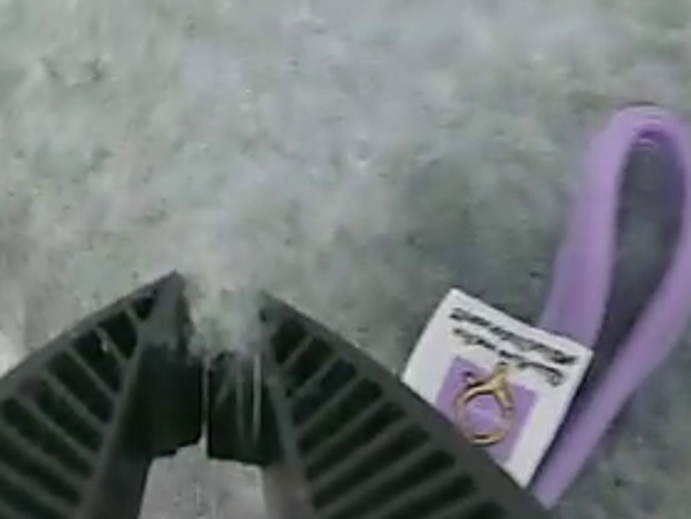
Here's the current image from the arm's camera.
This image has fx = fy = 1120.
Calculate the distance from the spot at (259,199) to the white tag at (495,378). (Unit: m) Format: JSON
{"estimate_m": 0.057}
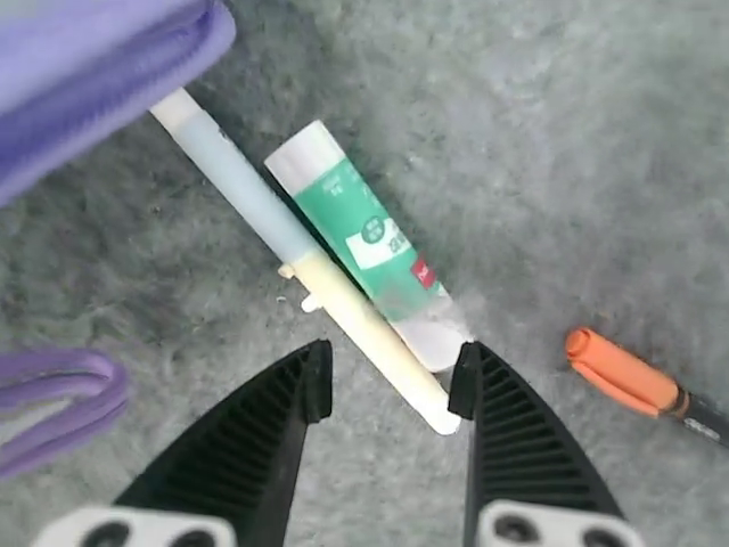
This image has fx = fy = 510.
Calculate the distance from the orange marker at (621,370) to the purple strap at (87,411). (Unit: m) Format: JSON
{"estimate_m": 0.177}
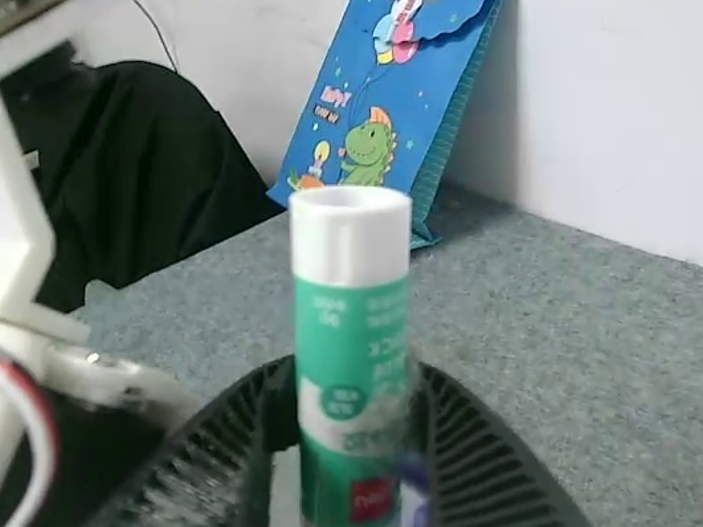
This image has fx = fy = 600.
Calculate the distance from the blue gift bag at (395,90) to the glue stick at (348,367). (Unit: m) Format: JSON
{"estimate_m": 0.463}
